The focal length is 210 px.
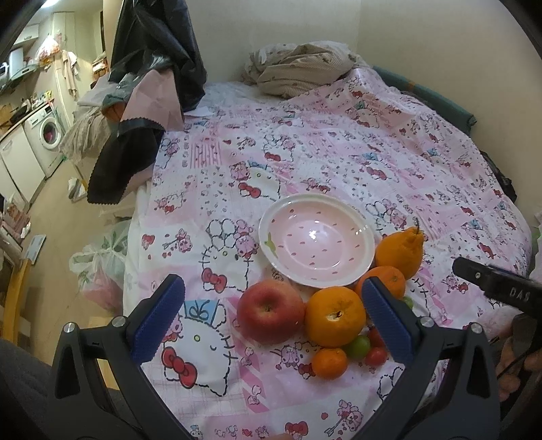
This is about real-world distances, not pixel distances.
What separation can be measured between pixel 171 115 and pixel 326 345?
67.2 cm

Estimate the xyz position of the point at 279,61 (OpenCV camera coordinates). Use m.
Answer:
(0.039, -0.832, 0.890)

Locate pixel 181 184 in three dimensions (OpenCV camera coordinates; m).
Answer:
(-0.202, -0.073, 0.430)

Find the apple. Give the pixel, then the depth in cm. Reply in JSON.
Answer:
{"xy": [270, 311], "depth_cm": 21.1}

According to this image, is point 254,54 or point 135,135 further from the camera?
point 254,54

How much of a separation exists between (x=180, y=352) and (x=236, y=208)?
0.896ft

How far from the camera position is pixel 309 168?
51.2cm

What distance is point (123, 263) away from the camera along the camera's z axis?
21.23 inches

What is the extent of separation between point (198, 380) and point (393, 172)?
61.6 cm

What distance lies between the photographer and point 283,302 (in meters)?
0.21

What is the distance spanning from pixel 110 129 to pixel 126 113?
0.259ft

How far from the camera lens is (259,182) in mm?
456

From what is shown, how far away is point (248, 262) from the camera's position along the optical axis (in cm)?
31.6

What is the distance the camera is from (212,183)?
1.454 feet

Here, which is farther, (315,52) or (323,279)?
(315,52)

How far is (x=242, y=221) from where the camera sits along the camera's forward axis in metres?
0.38

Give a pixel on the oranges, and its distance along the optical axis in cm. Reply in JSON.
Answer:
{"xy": [335, 316], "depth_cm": 21.2}

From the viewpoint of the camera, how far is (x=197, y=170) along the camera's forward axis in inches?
18.43

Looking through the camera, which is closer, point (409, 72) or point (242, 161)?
point (242, 161)
